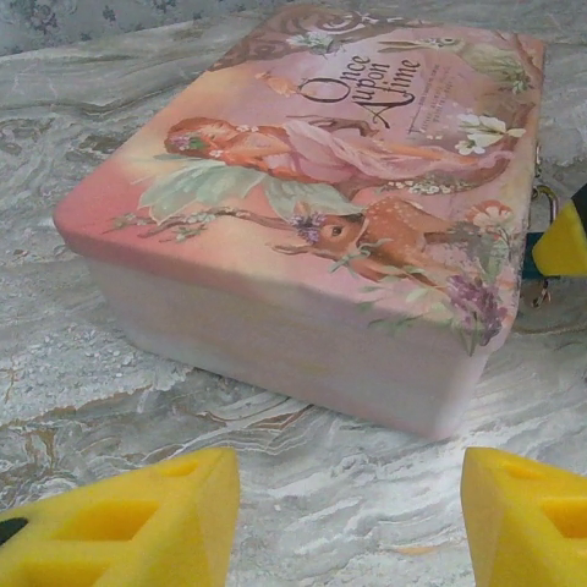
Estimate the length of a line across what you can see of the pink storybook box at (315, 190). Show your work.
Actual span ≈ 17.4 cm
Endpoints: (131, 138), (523, 250)
Span in the image = √((523 − 131)² + (250 − 138)²) = 408 px
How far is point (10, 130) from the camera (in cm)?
36.0
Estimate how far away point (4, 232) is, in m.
0.293
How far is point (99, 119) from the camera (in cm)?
37.7
